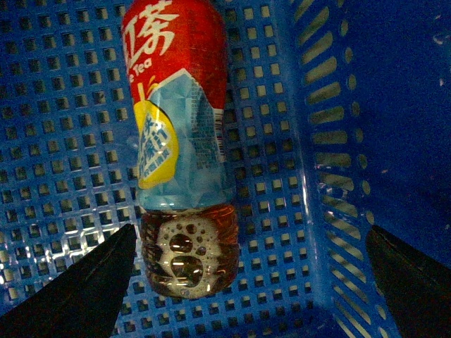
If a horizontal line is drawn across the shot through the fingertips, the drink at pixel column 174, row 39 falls above it.
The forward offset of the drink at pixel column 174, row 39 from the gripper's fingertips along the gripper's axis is 9 centimeters.
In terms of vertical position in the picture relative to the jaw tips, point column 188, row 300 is further down.
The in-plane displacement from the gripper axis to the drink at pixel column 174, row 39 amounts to 4 centimeters left and 6 centimeters up.
